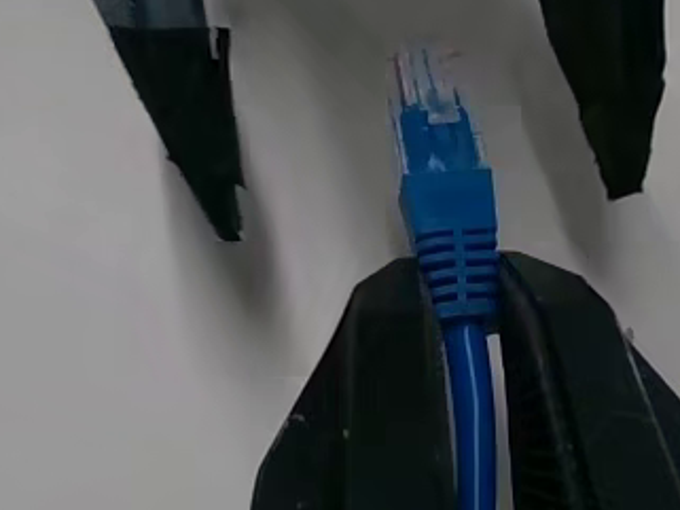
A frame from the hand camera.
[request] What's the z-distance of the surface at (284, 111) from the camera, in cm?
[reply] It's 16.4 cm away.
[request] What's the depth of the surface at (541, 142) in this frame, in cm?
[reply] Maybe 16.5 cm.
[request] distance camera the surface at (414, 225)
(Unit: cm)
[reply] Roughly 10.2 cm.
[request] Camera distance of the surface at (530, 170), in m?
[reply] Approximately 0.162 m.
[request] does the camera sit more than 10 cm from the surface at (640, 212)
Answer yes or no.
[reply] Yes
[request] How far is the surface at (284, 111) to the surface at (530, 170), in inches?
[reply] About 2.0 in.
